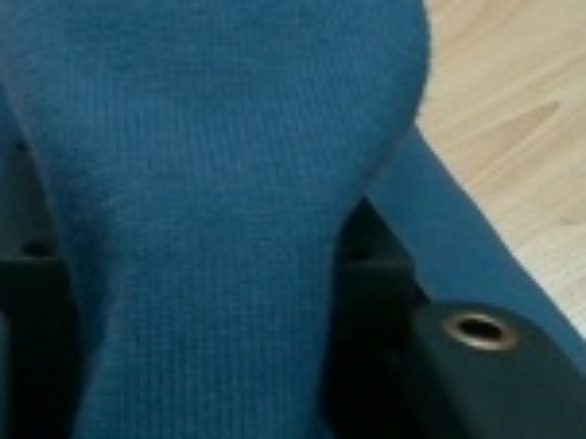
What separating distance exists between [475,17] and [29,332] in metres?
0.44

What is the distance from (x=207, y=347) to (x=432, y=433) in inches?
0.74

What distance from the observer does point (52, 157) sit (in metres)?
0.08

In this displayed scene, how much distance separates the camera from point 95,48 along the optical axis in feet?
0.25

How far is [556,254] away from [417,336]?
316mm

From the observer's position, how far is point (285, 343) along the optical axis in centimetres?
7.3

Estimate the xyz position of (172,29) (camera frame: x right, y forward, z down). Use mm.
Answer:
(-11, 78, -18)

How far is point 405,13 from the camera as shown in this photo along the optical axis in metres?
0.09

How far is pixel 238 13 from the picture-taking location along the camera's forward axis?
7.9 centimetres

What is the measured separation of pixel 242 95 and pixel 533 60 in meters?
0.40

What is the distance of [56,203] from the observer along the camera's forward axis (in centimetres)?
7.8

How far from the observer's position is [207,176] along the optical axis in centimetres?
7.5

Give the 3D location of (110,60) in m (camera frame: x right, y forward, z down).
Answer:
(-0.017, 0.077, -0.015)

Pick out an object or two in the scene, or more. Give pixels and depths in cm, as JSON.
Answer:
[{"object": "blue cloth", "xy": [141, 67], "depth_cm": 7.7}]

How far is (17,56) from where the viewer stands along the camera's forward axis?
3.08 inches
